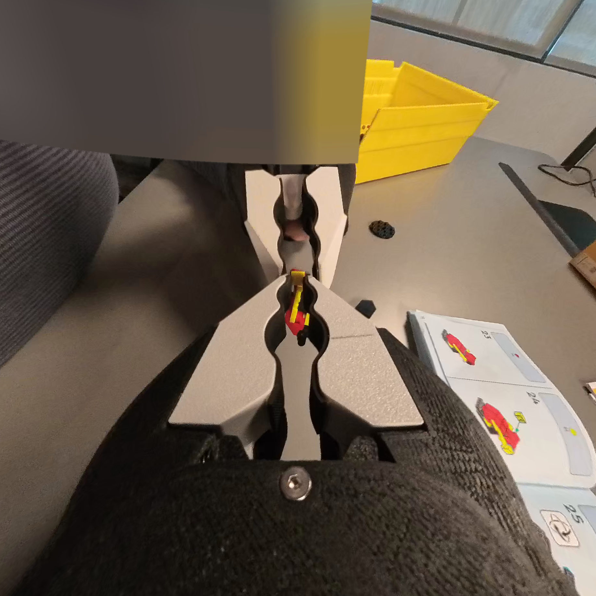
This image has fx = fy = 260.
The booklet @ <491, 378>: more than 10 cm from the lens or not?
yep
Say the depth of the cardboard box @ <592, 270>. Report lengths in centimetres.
32.6
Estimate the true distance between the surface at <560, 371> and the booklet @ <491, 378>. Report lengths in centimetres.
9.6
